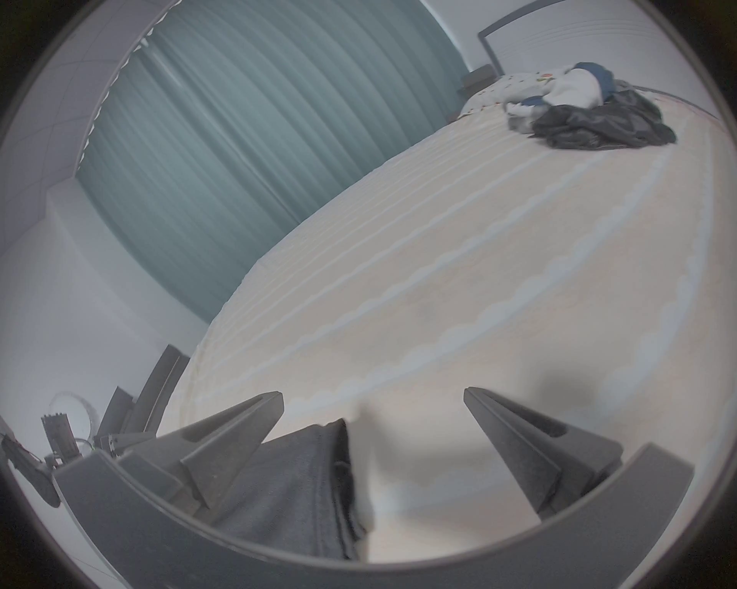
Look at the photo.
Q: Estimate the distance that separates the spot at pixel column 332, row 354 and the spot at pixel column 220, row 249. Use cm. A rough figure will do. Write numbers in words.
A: One hundred eighty-two centimetres
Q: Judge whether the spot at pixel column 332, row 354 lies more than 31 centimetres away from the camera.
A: No
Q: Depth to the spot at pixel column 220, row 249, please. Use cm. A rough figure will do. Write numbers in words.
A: One hundred forty-four centimetres
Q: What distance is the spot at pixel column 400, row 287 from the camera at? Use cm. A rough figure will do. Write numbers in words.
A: Eighteen centimetres
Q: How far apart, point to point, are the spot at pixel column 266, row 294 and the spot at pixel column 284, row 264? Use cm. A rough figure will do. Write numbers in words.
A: Fifteen centimetres
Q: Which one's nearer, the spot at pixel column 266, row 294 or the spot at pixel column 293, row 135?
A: The spot at pixel column 266, row 294
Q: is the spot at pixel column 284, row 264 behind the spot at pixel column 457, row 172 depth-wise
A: Yes
